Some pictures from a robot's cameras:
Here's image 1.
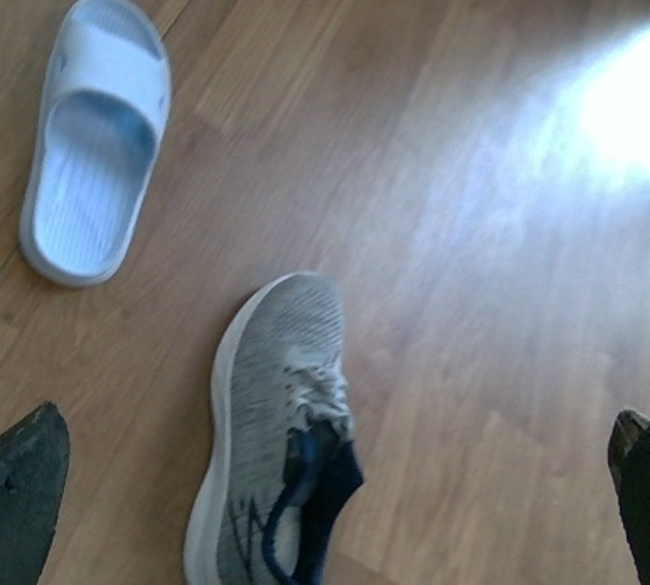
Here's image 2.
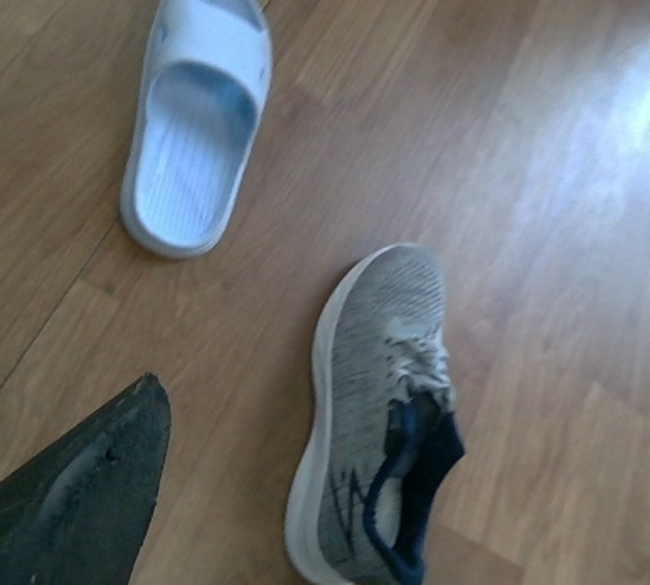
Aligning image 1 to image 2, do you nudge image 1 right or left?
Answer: right
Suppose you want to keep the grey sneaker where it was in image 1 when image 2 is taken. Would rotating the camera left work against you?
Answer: yes
